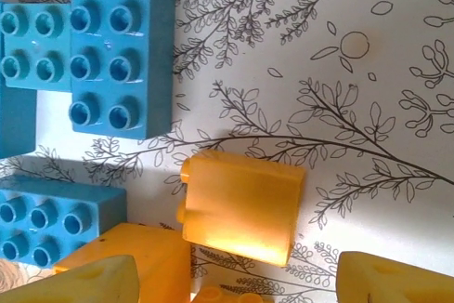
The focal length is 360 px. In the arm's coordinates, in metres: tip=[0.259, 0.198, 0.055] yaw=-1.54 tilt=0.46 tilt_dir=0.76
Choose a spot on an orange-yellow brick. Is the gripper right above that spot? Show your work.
Orange-yellow brick: pixel (239, 206)
Where the gripper would land: (263, 231)
Error right in the picture ≈ -0.008 m
Error up in the picture ≈ 0.007 m
Picture right, in the arm's axes = (cos(yaw), sin(yaw)) = (cos(-1.54), sin(-1.54)) = (0.031, -1.000)
Picture up, in the arm's axes = (-sin(yaw), cos(yaw)) = (1.000, 0.031)
Move = error right × picture right + error up × picture up = -0.008 × (0.031, -1.000) + 0.007 × (1.000, 0.031) = (0.007, 0.008) m
New position = tip + move = (0.259, 0.198) + (0.007, 0.008) = (0.266, 0.206) m
Distance to move = √(0.007² + 0.008²) = 0.011 m
Lined up (within 0.02 m)? 0.011 < 0.02, so yes
